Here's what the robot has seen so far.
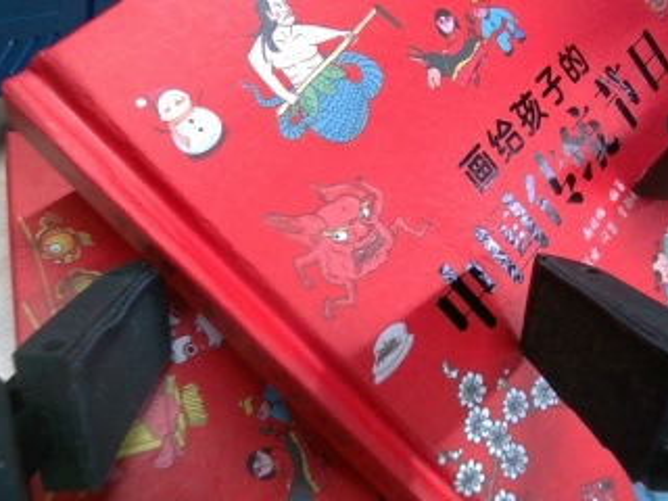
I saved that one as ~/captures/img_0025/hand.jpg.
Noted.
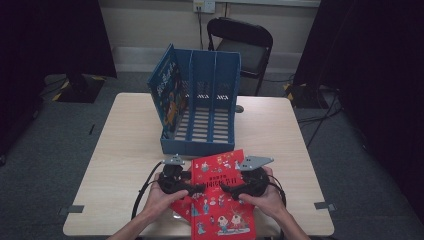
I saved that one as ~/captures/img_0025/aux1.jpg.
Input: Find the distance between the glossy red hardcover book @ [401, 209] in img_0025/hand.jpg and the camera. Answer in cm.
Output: approximately 8.8 cm
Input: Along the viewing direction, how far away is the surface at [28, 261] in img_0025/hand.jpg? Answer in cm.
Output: approximately 9.6 cm
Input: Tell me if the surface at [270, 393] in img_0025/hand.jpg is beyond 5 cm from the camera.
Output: yes
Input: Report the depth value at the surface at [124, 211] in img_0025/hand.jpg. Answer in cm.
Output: approximately 7.2 cm
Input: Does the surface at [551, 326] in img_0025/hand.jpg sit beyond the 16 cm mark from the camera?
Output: no
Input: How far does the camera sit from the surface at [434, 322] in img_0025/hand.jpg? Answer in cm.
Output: approximately 8.7 cm
